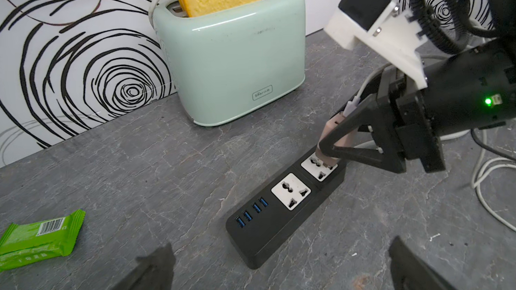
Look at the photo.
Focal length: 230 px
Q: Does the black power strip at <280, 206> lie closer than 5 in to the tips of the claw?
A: no
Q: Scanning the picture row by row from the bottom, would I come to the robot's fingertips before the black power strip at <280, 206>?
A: yes
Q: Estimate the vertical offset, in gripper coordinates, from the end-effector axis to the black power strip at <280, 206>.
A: 3.9 in down
